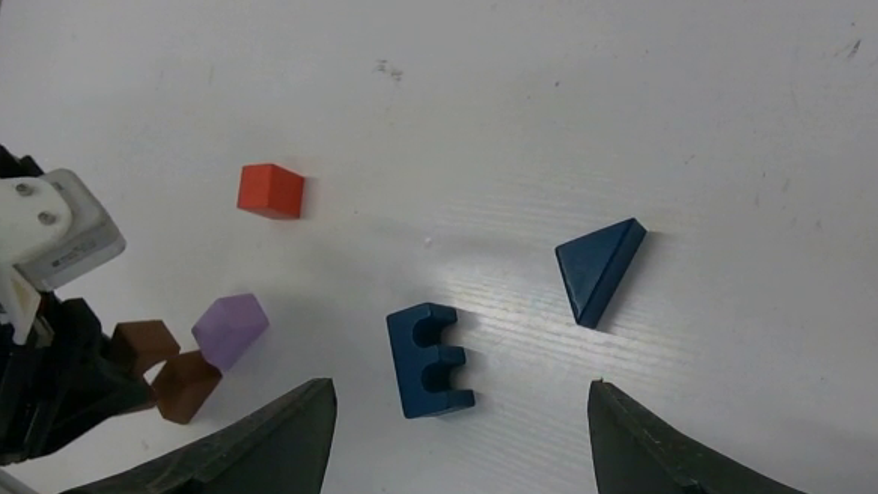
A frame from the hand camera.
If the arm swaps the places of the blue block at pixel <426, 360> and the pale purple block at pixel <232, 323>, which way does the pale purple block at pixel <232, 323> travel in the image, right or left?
Right.
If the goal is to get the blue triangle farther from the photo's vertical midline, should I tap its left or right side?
Left.
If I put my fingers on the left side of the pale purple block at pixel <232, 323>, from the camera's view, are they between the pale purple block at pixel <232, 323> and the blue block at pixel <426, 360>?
No.
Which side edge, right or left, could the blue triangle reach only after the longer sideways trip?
Left.
